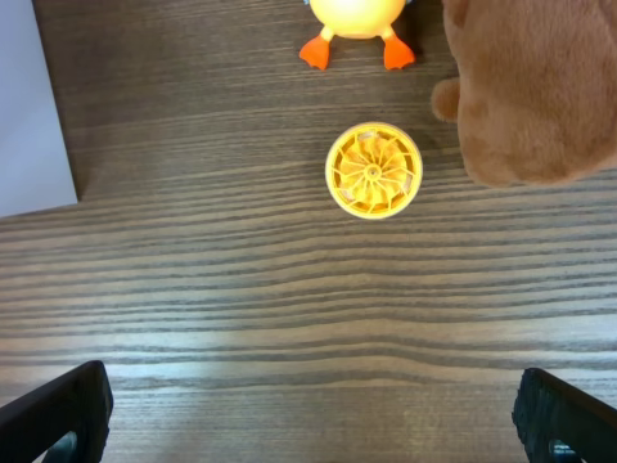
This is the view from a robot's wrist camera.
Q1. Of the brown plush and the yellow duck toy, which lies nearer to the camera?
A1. the brown plush

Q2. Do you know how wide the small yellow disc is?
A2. 50 mm

